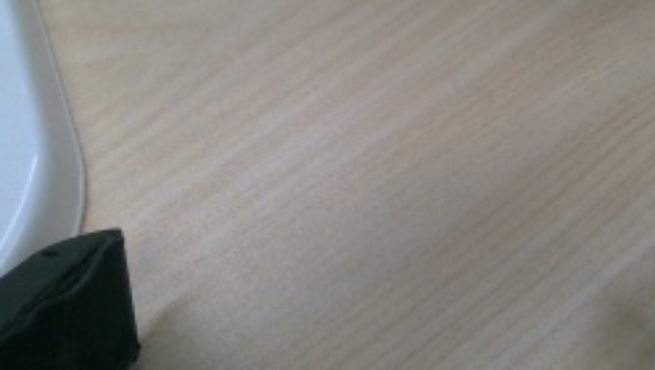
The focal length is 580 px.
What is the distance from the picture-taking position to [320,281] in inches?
4.17

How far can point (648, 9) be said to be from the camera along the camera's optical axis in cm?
13.4

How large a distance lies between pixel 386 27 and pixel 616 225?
0.07 m

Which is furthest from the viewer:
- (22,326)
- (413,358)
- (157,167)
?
(157,167)

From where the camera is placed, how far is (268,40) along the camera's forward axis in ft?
0.44

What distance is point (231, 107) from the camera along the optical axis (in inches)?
4.97

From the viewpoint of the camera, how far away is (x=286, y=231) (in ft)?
0.36

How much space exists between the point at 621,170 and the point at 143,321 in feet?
0.32

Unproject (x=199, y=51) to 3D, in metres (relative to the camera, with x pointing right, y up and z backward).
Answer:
(-0.029, 0.030, -0.134)

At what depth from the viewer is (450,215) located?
4.36 inches

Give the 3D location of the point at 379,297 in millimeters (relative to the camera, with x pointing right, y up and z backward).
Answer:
(10, -21, -104)

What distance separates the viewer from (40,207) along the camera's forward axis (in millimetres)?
109

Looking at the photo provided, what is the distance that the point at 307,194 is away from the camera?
0.377 ft

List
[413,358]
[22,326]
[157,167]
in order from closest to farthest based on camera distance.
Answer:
[22,326]
[413,358]
[157,167]

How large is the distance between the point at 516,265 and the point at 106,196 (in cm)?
8.2

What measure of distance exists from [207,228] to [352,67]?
0.158 ft

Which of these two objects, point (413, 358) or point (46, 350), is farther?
point (413, 358)

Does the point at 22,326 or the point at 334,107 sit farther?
the point at 334,107

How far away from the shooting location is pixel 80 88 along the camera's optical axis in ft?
0.43

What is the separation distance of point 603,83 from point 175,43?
96 mm

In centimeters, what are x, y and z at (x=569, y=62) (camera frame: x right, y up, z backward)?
(5.4, 2.7, -12.7)

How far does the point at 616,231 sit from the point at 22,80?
12.3cm

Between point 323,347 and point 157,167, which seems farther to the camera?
point 157,167
